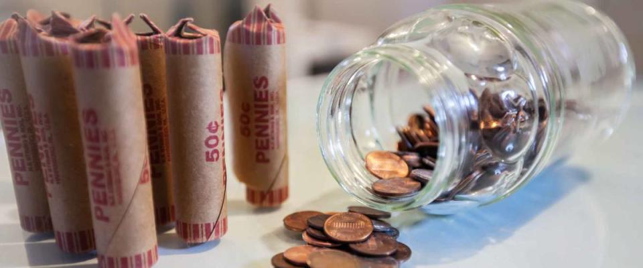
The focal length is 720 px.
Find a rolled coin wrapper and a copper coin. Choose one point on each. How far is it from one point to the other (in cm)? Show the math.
Rolled coin wrapper: at (58, 128), depth: about 24.9 cm
Copper coin: at (348, 227), depth: about 27.1 cm
Gap across the image: about 10.7 cm
Depth gap = 27.1 - 24.9 = 2.2 cm
Total distance = sqrt(gap across the image^2 + depth gap^2) = sqrt(10.7^2 + 2.2^2) = 10.9 cm
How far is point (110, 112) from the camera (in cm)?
22.9
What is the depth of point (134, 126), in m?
0.23
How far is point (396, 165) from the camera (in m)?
0.30
